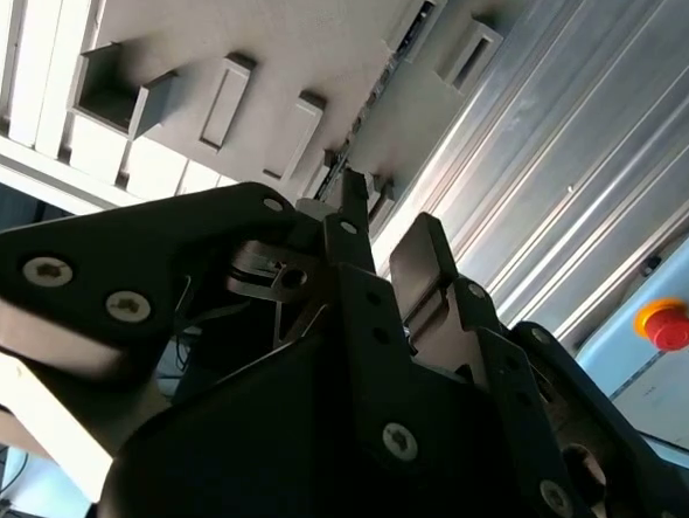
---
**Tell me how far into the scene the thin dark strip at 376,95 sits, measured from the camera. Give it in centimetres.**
Approximately 27.6 cm

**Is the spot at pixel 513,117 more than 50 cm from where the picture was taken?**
No

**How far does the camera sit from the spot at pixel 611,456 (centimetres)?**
Approximately 9.5 cm

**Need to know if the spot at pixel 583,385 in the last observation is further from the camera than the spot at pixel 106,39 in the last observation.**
No

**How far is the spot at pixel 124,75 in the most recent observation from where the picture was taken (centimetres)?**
Approximately 27.8 cm

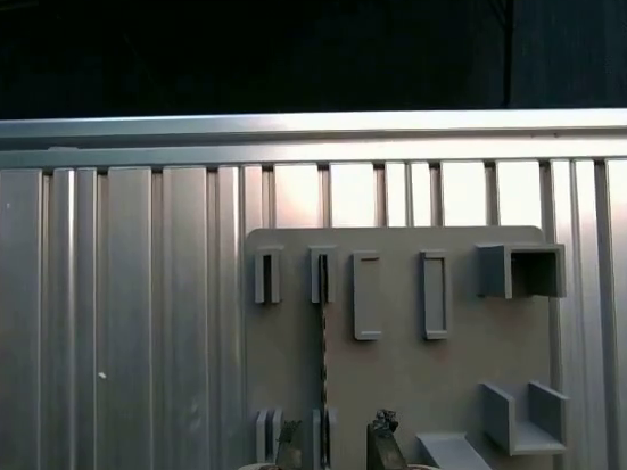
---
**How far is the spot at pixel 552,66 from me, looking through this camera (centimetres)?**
Approximately 115.2 cm

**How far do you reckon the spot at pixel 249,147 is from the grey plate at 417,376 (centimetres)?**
Approximately 19.8 cm

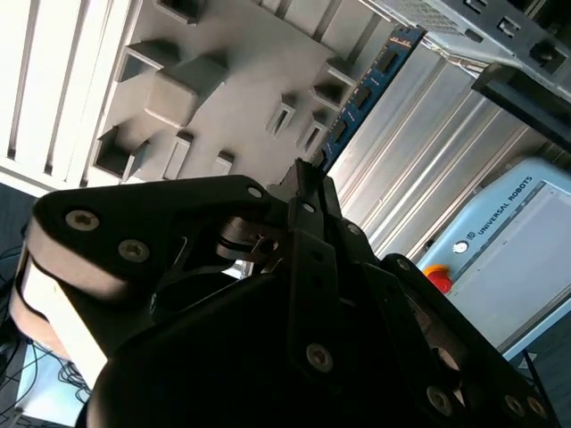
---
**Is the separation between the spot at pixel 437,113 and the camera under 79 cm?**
Yes

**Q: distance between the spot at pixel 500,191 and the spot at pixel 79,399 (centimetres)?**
Approximately 215.9 cm

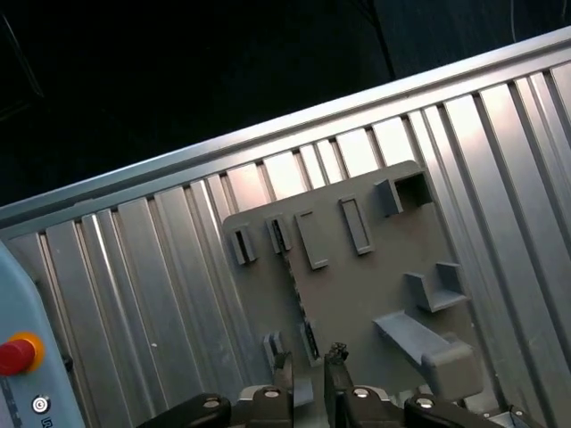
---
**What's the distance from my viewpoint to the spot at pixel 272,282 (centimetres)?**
Approximately 35.4 cm

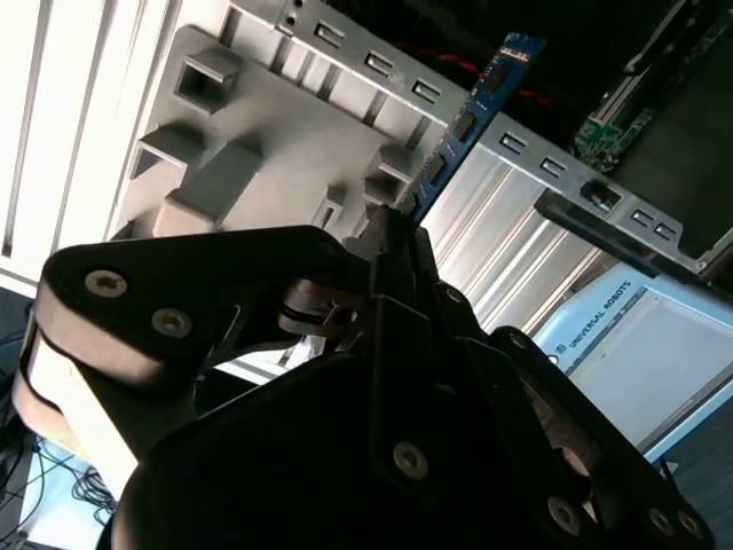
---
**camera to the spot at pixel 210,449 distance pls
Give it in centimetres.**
Approximately 6.1 cm

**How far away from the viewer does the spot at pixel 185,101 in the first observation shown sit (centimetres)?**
Approximately 28.5 cm

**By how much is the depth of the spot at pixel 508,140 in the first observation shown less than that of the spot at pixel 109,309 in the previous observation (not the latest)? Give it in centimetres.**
6.2 cm

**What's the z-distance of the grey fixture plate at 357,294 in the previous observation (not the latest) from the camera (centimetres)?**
Approximately 35.2 cm

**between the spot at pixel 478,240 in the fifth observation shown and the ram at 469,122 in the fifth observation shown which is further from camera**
The spot at pixel 478,240 in the fifth observation shown

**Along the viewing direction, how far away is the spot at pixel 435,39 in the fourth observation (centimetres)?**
Approximately 118.2 cm

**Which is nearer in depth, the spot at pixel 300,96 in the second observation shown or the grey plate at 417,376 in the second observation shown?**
The grey plate at 417,376 in the second observation shown

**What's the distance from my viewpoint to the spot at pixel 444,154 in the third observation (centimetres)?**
Approximately 38.5 cm

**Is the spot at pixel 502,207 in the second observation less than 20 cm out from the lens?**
No

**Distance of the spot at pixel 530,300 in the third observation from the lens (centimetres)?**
Approximately 46.7 cm

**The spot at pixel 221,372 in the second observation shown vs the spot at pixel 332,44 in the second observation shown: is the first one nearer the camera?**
Yes

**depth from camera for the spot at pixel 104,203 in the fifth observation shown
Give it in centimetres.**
Approximately 38.7 cm

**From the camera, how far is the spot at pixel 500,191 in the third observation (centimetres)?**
Approximately 36.9 cm

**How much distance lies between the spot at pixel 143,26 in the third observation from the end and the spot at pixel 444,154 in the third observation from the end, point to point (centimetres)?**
Approximately 32.9 cm

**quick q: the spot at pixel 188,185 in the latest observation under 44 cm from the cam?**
Yes

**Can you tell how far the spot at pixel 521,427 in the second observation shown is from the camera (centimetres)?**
Approximately 29.5 cm

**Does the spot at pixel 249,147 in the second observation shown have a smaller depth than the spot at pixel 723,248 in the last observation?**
No

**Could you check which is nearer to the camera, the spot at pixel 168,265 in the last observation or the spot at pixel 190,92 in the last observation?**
The spot at pixel 168,265 in the last observation

